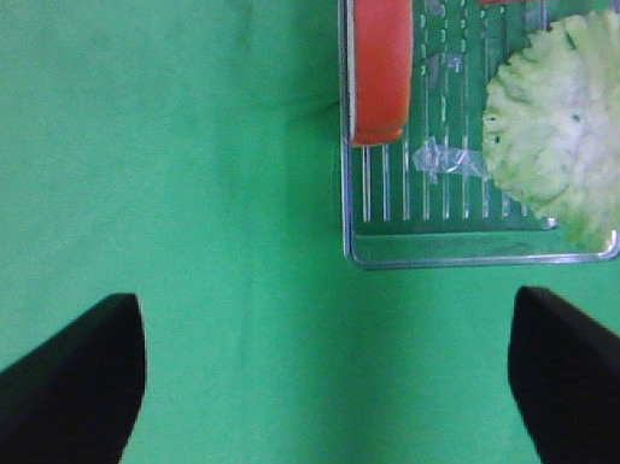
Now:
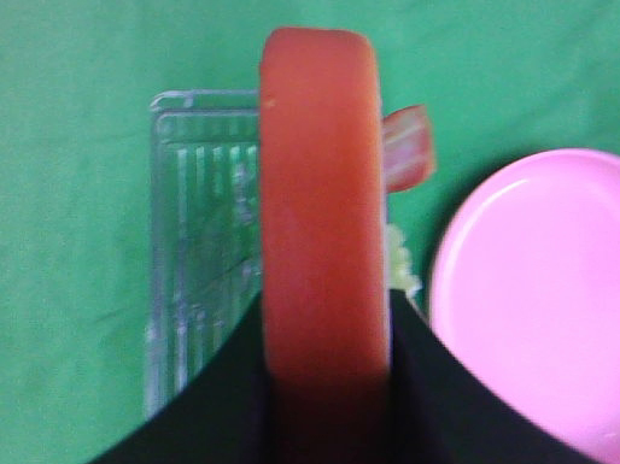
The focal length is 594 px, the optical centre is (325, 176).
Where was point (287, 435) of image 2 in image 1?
moved
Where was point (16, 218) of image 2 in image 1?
out of view
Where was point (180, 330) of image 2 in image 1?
hidden
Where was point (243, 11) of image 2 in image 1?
out of view
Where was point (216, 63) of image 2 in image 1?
out of view
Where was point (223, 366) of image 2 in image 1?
on the gripper
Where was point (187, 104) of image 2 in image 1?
out of view
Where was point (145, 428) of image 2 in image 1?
on the gripper
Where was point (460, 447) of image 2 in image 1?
on the gripper
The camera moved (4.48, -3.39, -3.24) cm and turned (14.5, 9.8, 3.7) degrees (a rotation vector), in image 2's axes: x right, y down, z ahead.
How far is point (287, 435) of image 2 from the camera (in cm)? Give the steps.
Match in image 1: it moved, so can't triangulate
Depth ≈ 8.3 cm
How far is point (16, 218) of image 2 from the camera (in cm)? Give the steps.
Match in image 1: out of view, so can't triangulate
Depth ≈ 33.5 cm
